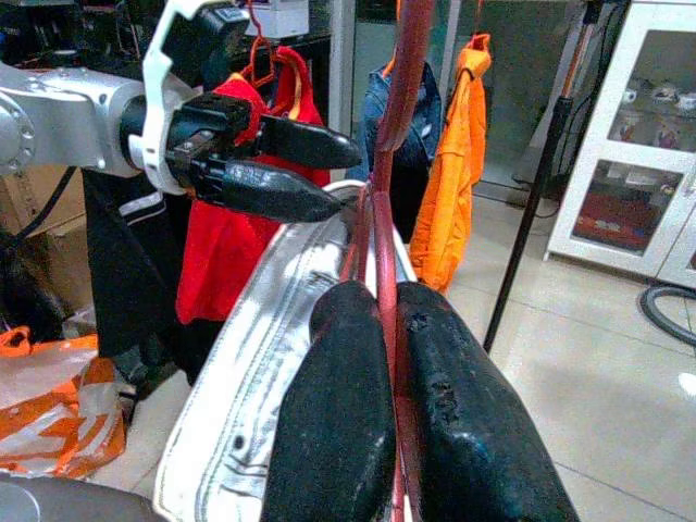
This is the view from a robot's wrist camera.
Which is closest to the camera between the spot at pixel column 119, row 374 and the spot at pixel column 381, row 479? Pretty sure it's the spot at pixel column 381, row 479.
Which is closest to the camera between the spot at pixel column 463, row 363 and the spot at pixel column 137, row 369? Pretty sure it's the spot at pixel column 463, row 363.
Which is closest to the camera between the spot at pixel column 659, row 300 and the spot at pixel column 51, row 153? Pretty sure it's the spot at pixel column 51, row 153.
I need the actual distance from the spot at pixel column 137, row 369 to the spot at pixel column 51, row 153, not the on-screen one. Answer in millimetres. Around 908 millimetres, point to point.
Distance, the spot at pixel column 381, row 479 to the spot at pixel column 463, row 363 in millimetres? roughly 22 millimetres
